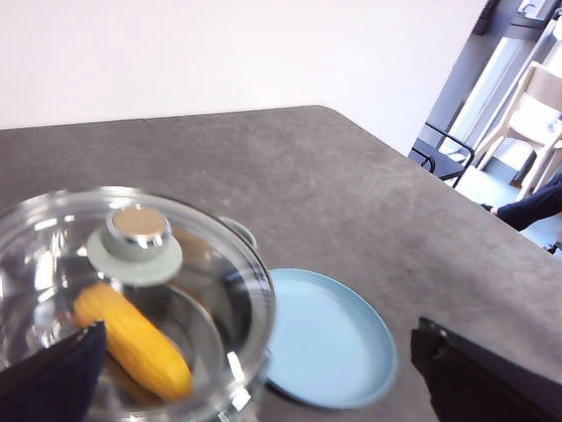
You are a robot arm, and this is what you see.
If the photo were read like a map with north at the top, which of the corn near (132,341) or the lidded steamer near (137,248) would be further south?
the corn
Which thirds line would the lidded steamer near (137,248) have to cross the centre of the frame to reach: right or left?
right
